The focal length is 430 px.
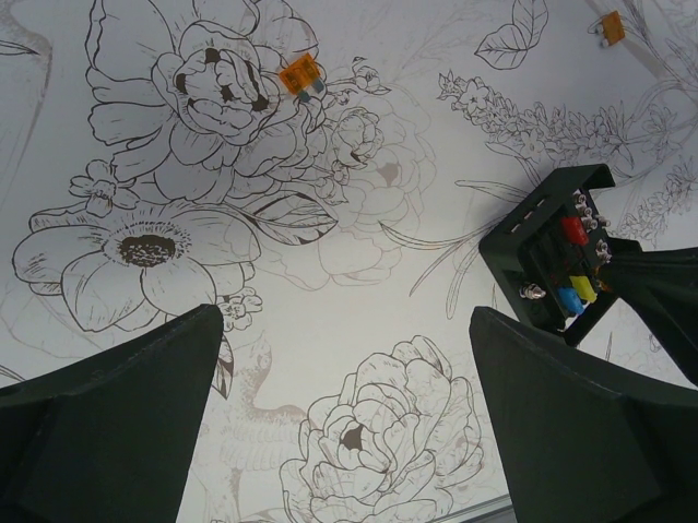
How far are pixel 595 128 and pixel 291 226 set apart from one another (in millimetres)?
231

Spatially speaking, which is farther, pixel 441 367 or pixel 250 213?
pixel 441 367

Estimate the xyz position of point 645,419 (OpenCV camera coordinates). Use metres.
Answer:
(0.043, 0.023, 0.062)

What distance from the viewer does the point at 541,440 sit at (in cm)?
9.5

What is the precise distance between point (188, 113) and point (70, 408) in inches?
6.16

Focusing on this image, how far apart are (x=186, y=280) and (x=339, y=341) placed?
8.8 cm

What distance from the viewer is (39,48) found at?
0.555ft

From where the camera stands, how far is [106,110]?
181mm

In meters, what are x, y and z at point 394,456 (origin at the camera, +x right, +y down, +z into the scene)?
(0.028, 0.121, 0.264)

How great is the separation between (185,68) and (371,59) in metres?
0.10

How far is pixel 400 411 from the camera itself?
261 mm

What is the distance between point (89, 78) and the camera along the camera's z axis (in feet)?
0.58

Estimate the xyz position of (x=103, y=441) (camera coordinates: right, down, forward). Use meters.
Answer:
(-0.046, 0.034, 0.079)

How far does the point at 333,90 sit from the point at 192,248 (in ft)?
0.35

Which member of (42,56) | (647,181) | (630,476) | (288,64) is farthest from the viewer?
(647,181)

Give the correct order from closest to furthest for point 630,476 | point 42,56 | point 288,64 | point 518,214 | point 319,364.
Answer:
point 630,476, point 42,56, point 288,64, point 319,364, point 518,214

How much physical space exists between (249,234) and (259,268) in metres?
0.02

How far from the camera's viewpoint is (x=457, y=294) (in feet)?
0.88

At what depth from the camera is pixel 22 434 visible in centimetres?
6.0

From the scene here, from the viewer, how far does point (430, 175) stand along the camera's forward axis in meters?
0.25

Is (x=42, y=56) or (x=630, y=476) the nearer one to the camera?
(x=630, y=476)

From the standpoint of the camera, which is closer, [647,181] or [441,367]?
[441,367]

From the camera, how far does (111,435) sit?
82mm
